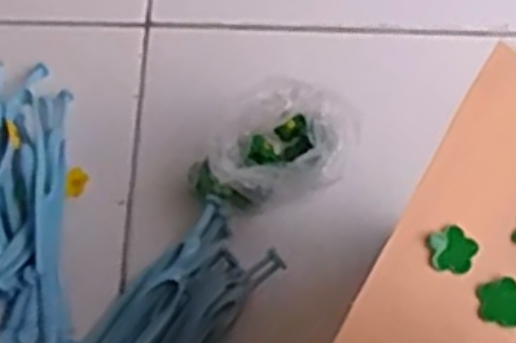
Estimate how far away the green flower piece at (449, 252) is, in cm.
45.9
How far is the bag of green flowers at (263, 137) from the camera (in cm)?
71.0
